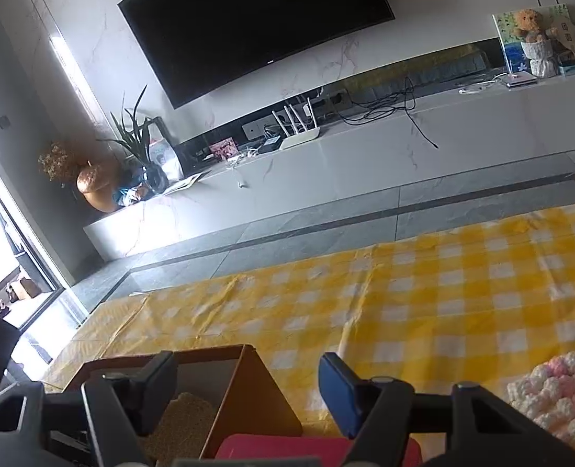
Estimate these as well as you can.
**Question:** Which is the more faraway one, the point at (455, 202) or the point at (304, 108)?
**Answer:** the point at (304, 108)

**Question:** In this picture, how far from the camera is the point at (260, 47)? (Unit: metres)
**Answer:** ~1.63 metres

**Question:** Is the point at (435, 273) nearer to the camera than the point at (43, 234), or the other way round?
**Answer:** the point at (435, 273)

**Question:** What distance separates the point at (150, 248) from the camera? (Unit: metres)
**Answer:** ~2.28 metres

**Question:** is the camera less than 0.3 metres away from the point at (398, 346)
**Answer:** no

